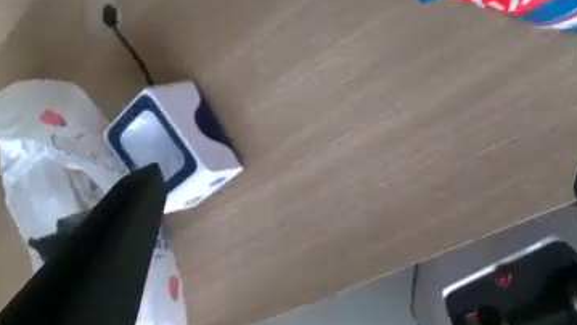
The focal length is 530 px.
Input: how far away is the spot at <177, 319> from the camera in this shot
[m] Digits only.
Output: 0.621
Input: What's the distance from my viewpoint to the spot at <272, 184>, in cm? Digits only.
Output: 53.6
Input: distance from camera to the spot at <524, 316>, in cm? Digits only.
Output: 101.9
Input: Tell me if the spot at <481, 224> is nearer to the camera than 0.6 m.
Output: Yes.
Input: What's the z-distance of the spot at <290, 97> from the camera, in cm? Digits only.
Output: 50.9
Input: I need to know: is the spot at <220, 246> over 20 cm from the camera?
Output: Yes.
